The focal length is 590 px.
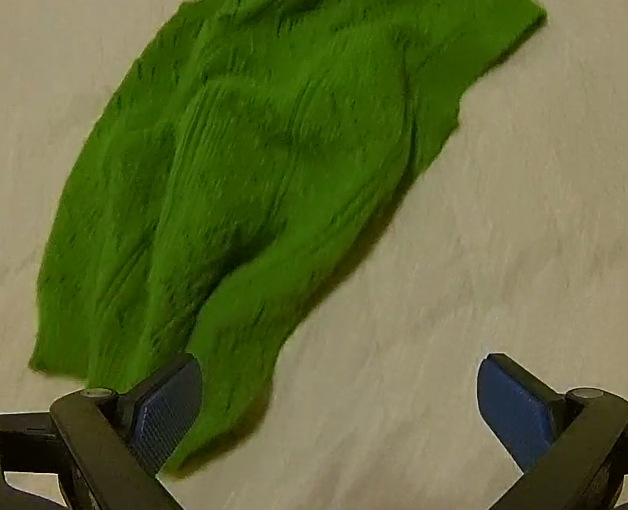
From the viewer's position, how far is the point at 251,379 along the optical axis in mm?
411

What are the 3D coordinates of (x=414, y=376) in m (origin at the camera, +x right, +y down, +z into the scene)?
(0.070, 0.085, 0.402)

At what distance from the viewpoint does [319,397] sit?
41.3 cm

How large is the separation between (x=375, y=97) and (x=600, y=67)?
20.8 cm

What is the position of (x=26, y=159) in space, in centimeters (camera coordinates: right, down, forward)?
(-29.8, -9.5, 55.3)

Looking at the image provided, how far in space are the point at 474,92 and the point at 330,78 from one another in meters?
0.12

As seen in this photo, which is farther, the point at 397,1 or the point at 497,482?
the point at 397,1

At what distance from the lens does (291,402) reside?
417 mm

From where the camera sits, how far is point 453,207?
0.43m

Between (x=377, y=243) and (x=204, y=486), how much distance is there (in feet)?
0.73

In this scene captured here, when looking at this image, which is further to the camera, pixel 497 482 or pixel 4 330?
pixel 4 330

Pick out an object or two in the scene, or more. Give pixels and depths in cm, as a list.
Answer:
- crumpled green knitted garment (272,119): 42.5 cm
- bed (611,166): 41.6 cm

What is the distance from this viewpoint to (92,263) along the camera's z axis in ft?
1.53

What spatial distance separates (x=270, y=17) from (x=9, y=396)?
41.4 cm

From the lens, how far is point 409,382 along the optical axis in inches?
15.84

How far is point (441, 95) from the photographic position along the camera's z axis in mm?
450

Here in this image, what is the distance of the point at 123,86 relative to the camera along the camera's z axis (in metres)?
0.53
